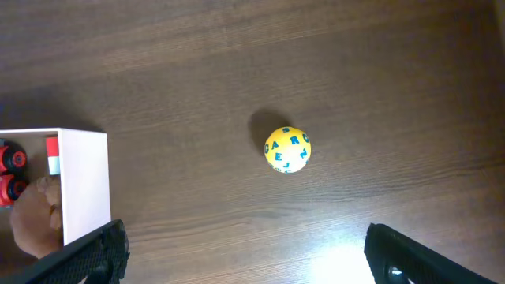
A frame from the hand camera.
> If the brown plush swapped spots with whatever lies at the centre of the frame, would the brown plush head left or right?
Right.
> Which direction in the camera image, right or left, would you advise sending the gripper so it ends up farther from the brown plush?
Right.
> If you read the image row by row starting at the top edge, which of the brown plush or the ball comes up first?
The ball.
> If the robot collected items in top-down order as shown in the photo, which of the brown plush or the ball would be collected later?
The brown plush.
